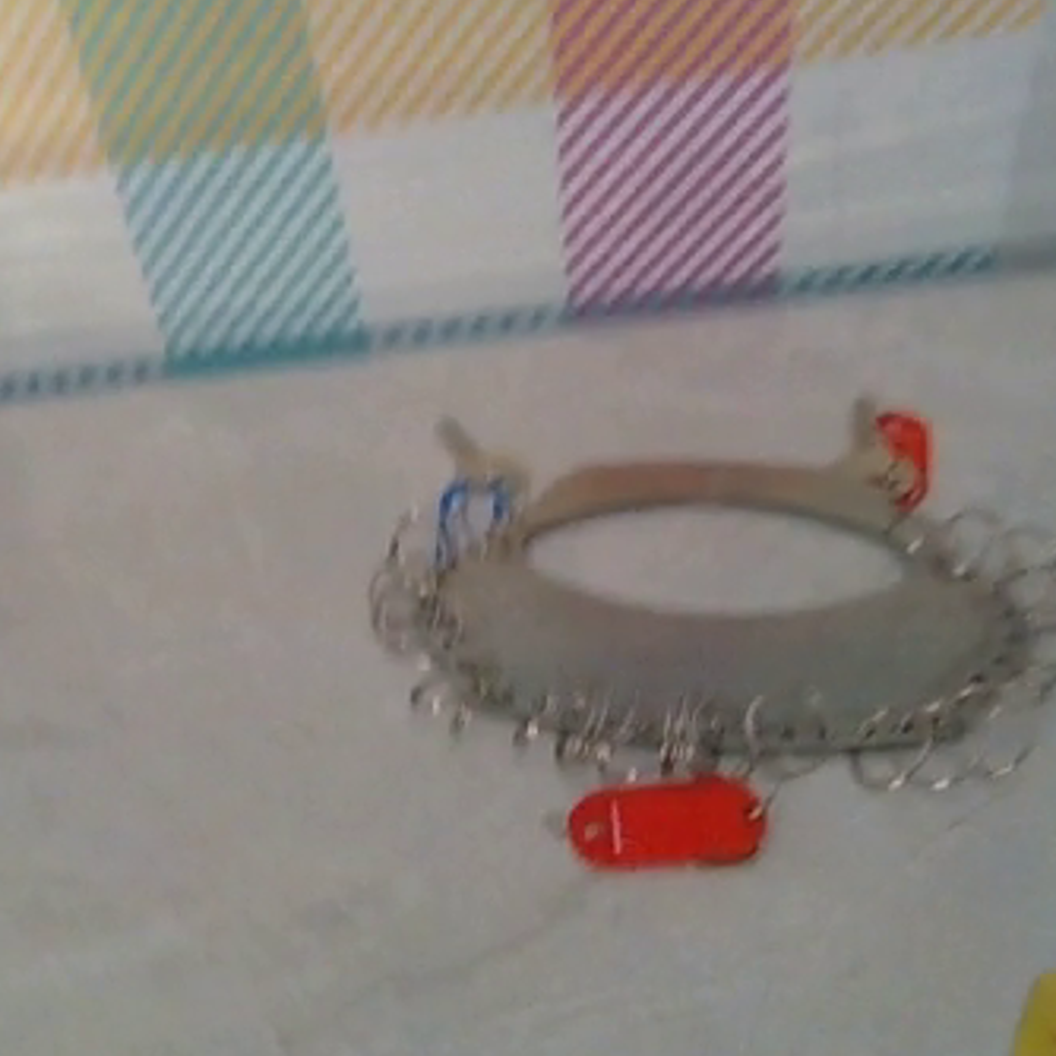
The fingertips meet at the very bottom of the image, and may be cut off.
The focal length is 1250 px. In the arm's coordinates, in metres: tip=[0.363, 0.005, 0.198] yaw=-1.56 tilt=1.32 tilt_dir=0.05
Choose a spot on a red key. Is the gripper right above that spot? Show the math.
Red key: at (668, 823)
Going straight down, the gripper lands: below the image
Gap right in the image ~ 0.047 m
Gap up in the image ~ 0.150 m
Image right, in the arm's axes = (cos(yaw), sin(yaw)) = (cos(-1.56), sin(-1.56)) = (0.011, -1.000)
Image up, in the arm's axes = (-sin(yaw), cos(yaw)) = (1.000, 0.011)
Move = gap right * image right + gap up * image up = 0.047 * (0.011, -1.000) + 0.150 * (1.000, 0.011) = (0.151, -0.045) m
New position = tip + move = (0.363, 0.005) + (0.151, -0.045) = (0.514, -0.040) m
Distance to move = sqrt(0.151**2 + (-0.045)**2) = 0.158 m
Lined up (within 0.02 m)? 0.158 >= 0.02, so no
